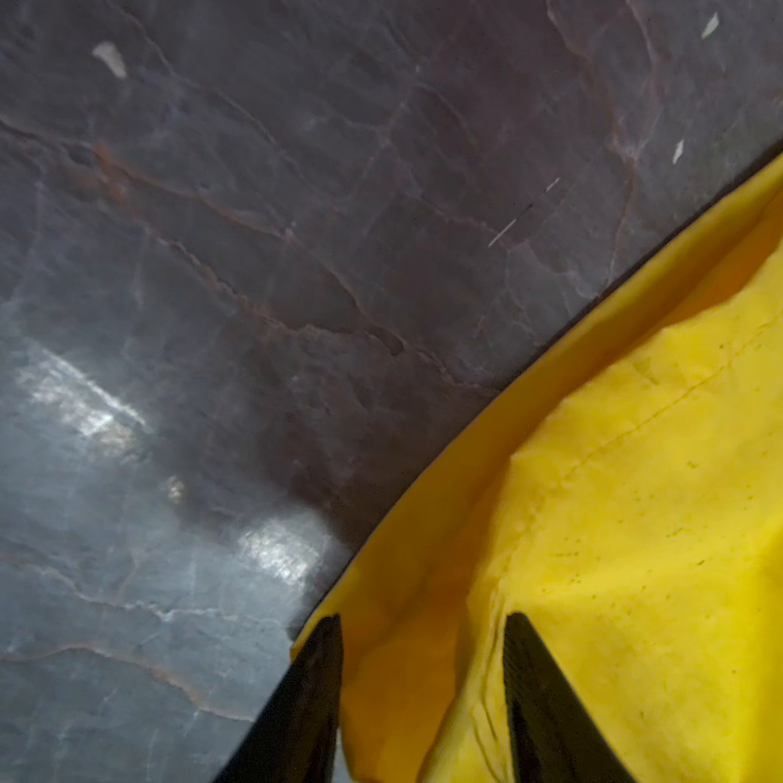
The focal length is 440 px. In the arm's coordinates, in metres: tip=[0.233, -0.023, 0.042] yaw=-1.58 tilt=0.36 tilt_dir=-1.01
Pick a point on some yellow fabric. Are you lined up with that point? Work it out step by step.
Yellow fabric: pixel (750, 493)
Where the gripper would land: (382, 549)
Offset right in the image ≈ 0.125 m
Offset up in the image ≈ 0.002 m
Image right, in the arm's axes = (cos(yaw), sin(yaw)) = (cos(-1.58), sin(-1.58)) = (-0.009, -1.000)
Image up, in the arm's axes = (-sin(yaw), cos(yaw)) = (1.000, -0.009)
Move = offset right * image right + offset up * image up = 0.125 * (-0.009, -1.000) + 0.002 * (1.000, -0.009) = (0.001, -0.125) m
New position = tip + move = (0.233, -0.023) + (0.001, -0.125) = (0.234, -0.148) m
Distance to move = sqrt(0.001^2 + (-0.125)^2) = 0.125 m
Lined up (within 0.02 m)? 0.125 >= 0.02, so no
